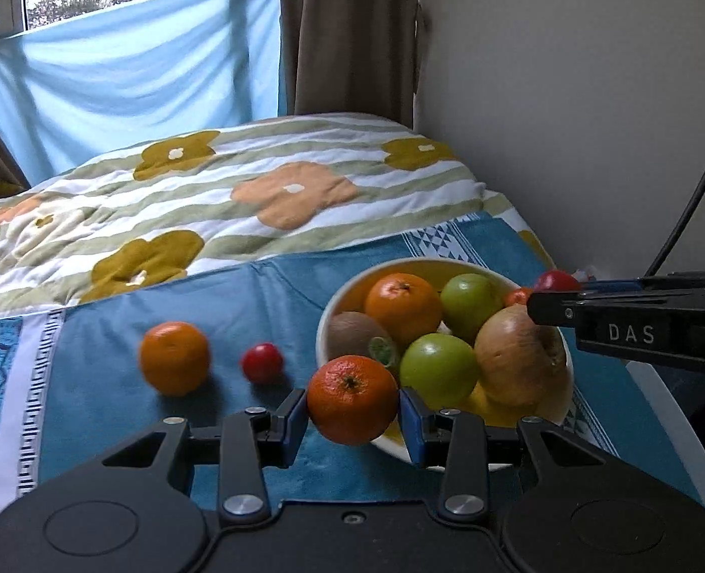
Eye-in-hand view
Weighing pixel column 83, row 417 against pixel column 274, row 229 for camera distance, the nearer is pixel column 83, row 417.
The extra depth of pixel column 600, row 230 over pixel column 338, row 433 is 62.5 centimeters.
The estimated depth of pixel column 347, row 97 from the camera is 136.4 centimeters.
